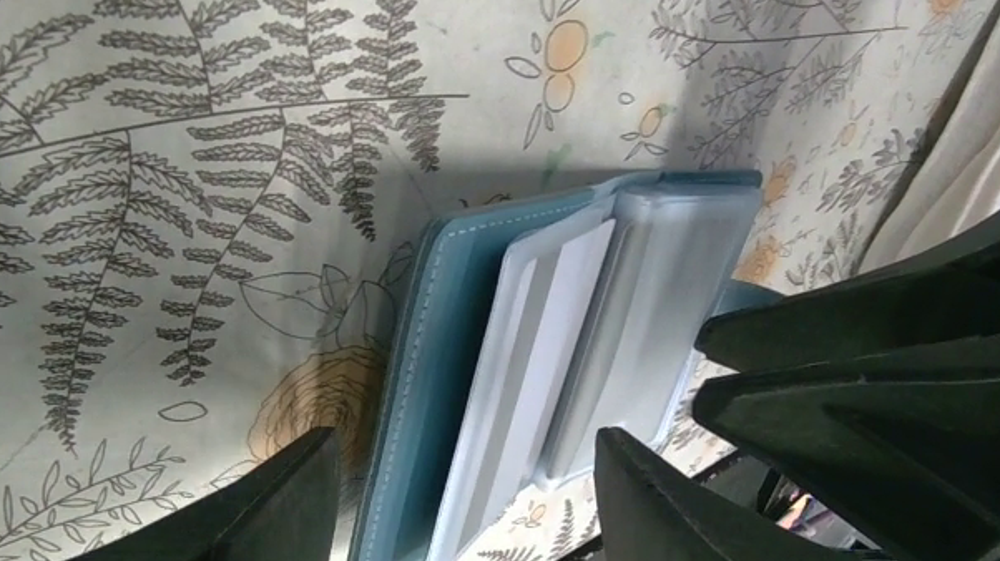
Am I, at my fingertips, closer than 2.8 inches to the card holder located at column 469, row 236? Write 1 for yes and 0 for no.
1
